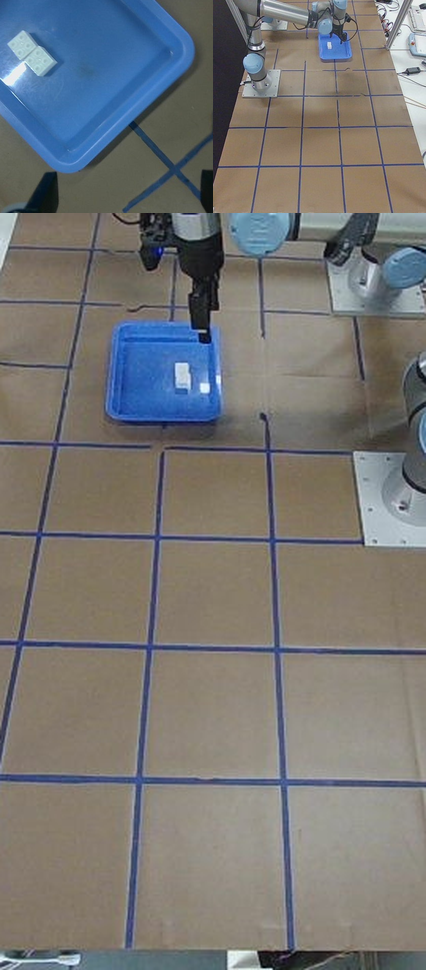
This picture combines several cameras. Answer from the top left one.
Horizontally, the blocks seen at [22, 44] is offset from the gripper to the left.
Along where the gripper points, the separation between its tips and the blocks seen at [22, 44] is 19.9 centimetres.
